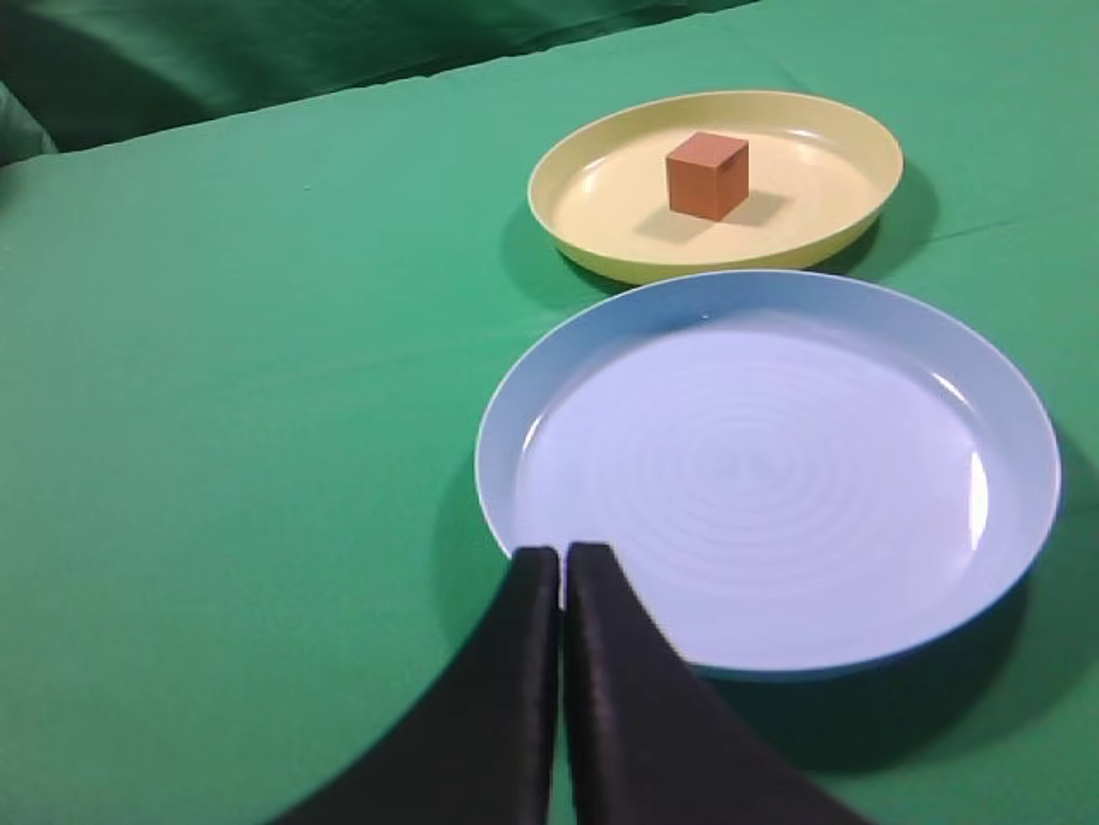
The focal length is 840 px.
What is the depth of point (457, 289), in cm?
44.9
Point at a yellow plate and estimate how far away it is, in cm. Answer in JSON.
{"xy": [584, 207], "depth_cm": 48.9}
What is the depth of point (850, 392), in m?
0.336
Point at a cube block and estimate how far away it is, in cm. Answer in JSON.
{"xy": [708, 174], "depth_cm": 44.3}
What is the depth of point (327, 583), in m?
0.308
